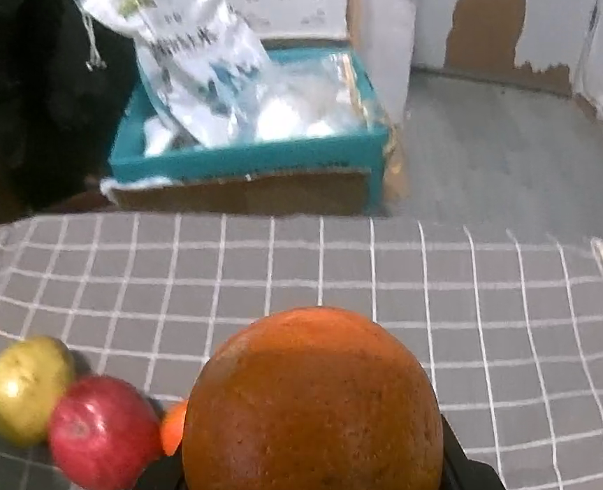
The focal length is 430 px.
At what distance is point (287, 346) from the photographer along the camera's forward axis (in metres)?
0.08

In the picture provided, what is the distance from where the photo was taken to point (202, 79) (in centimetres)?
53.2

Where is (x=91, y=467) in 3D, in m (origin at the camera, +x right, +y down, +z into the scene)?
(-0.118, 0.117, 0.194)

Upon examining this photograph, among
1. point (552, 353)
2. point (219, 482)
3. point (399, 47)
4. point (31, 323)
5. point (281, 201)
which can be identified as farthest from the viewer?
point (399, 47)

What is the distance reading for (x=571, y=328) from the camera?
0.28 meters

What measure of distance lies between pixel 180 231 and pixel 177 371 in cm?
12.2

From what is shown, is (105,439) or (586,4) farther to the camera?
(586,4)

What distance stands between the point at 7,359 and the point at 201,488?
226 mm

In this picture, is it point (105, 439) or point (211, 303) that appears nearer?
point (105, 439)

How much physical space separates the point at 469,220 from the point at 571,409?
746 mm

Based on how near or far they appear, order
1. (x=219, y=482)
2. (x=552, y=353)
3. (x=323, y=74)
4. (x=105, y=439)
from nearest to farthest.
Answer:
(x=219, y=482) < (x=105, y=439) < (x=552, y=353) < (x=323, y=74)

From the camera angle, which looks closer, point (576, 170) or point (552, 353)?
point (552, 353)

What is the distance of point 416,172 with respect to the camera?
1.07 meters

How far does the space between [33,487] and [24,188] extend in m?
0.79

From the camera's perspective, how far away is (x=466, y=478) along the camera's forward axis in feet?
0.25

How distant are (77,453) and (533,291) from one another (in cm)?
34.1

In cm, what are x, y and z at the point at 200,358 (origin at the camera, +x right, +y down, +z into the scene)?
(-7.4, 8.1, 29.8)

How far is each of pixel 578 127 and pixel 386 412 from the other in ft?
5.51

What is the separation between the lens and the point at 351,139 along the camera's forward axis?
51.0cm

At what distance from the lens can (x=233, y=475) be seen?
70 millimetres

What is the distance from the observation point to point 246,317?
0.32m

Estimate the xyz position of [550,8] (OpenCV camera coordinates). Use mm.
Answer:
(914, -952, 1265)

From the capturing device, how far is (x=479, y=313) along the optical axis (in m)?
0.31
